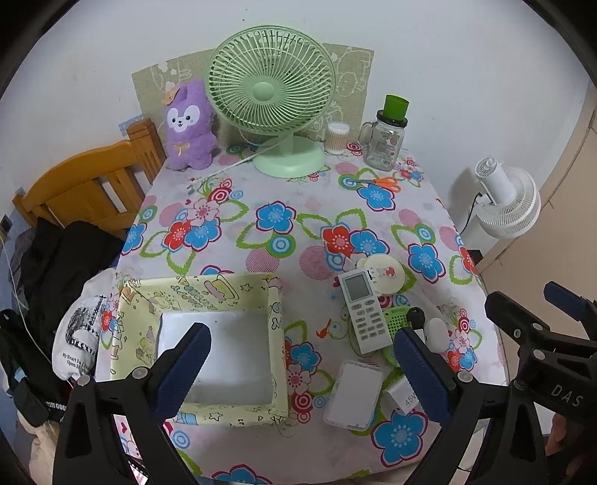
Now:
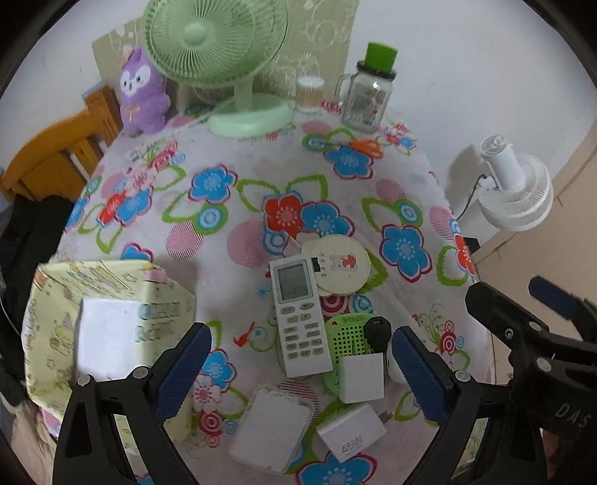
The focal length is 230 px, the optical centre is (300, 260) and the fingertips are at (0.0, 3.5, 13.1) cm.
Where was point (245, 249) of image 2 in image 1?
[314, 267]
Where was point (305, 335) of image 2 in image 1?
[371, 322]
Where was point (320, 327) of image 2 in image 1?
[381, 315]
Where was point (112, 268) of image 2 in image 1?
[231, 280]
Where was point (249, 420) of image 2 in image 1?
[341, 387]
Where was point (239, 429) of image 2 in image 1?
[332, 398]
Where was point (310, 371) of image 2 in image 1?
[377, 347]
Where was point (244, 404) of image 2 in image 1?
[330, 381]
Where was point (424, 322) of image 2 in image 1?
[445, 310]
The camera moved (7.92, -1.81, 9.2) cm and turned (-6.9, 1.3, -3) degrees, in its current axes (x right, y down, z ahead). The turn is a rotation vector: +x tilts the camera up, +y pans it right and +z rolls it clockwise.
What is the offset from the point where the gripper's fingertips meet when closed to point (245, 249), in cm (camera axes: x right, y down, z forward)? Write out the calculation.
Match in image 1: (314, 267)
Lens distortion: small
With the camera's turn undone = (314, 267) rotated by (6.9, -1.3, 3) degrees = (309, 240)
Disparity in x = 309 - 245 = 64 px
Pixels from centre = 309 - 300 = 9 px
Depth = (focal length × move right - pixels from centre × move ahead) / disparity = (230 × 7.92 - 9 × 9.2) / 64 = (1821.6 - 82.8) / 64 = 1738.8 / 64 = 27.2 cm
Right of the camera ≈ -6.7 cm
Down from the camera ≈ -1.3 cm
Offset = (right, down, depth) - fingertips = (-6.7, -1.3, 27.2) - (0.0, 3.5, 13.1) = (-6.7, -4.8, 14.1) cm
Between the fingers? no
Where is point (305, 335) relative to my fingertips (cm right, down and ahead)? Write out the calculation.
Match in image 1: (371, 322)
Lens distortion: too large to triangulate
Depth ≈ 20.5 cm
Right of the camera ≈ 0.4 cm
Down from the camera ≈ 7.0 cm
Offset = (right, down, depth) - fingertips = (0.4, 7.0, 20.5) - (0.0, 3.5, 13.1) = (0.4, 3.5, 7.4) cm
Between the fingers? no
